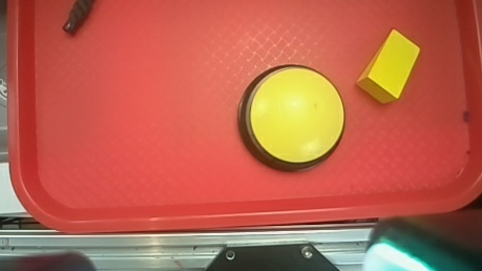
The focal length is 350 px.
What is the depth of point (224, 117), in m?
0.291
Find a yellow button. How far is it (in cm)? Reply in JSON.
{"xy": [295, 115], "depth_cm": 26.2}
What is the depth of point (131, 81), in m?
0.291
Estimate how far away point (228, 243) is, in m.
0.282
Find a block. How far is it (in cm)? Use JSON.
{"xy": [390, 66], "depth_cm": 27.7}
